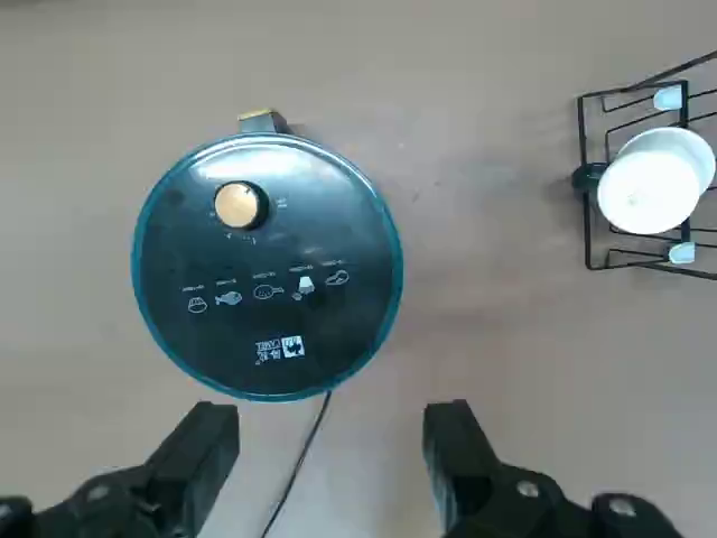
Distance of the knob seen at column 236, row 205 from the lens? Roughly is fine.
The depth is 30 centimetres.
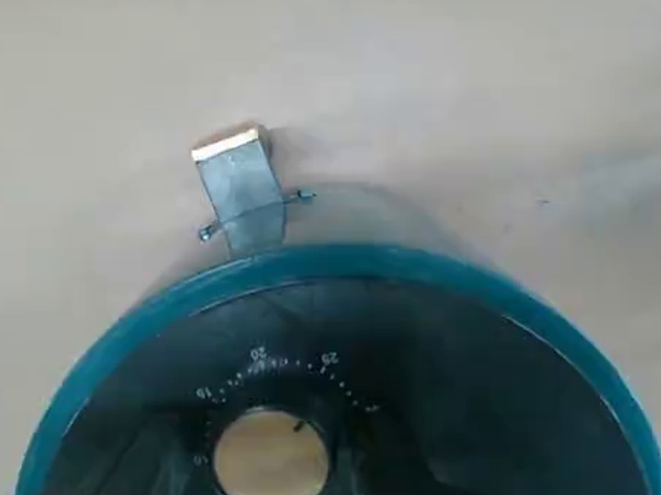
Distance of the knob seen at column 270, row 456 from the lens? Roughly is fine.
The depth is 14 centimetres.
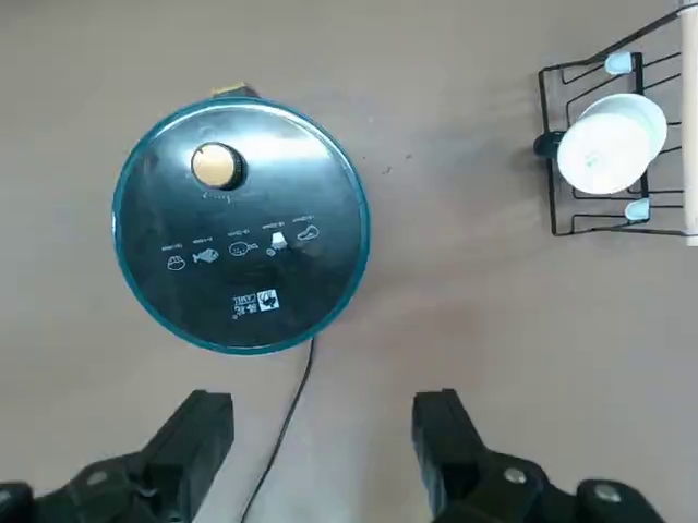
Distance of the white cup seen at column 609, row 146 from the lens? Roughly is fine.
The depth is 44 centimetres.
